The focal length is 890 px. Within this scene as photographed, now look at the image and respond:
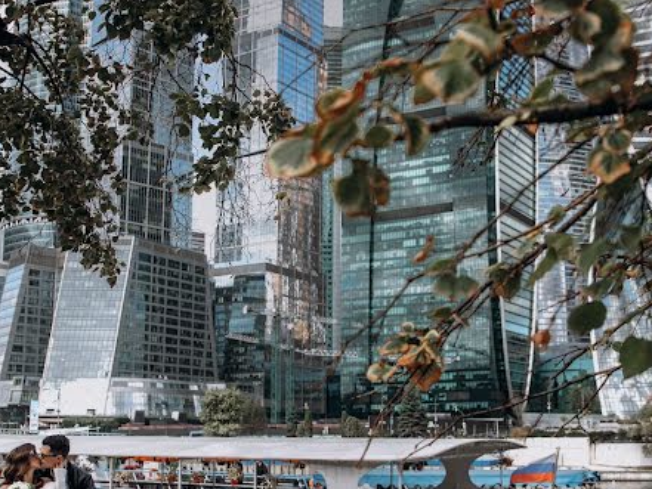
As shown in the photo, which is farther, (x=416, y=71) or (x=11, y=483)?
(x=11, y=483)

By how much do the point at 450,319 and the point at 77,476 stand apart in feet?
18.1

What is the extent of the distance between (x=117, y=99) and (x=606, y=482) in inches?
2381

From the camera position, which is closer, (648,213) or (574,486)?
(648,213)

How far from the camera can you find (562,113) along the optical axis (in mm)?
2386

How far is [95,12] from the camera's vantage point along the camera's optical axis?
10.6m

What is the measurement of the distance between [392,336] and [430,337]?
13cm

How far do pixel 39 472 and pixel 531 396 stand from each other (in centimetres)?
532

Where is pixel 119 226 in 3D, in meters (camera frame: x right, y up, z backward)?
(-2.84, 0.23, -12.57)

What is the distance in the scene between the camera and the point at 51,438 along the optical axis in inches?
295

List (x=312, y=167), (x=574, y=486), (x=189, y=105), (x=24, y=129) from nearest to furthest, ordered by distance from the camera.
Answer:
(x=312, y=167) < (x=189, y=105) < (x=24, y=129) < (x=574, y=486)

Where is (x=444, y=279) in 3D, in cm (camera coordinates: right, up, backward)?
(33, -10, -243)

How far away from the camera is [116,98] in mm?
11854

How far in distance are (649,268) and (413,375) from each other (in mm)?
1425

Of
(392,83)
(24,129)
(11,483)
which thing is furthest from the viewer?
(24,129)

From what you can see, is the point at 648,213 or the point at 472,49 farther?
the point at 648,213

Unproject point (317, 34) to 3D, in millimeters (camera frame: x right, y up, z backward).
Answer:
(-51, 1444, -6260)

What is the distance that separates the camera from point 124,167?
14014 mm

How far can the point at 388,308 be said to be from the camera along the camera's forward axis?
242cm

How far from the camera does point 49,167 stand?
1134cm

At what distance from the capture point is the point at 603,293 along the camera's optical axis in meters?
2.60

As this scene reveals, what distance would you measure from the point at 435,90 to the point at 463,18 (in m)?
0.67

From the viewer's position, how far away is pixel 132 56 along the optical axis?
11.1m
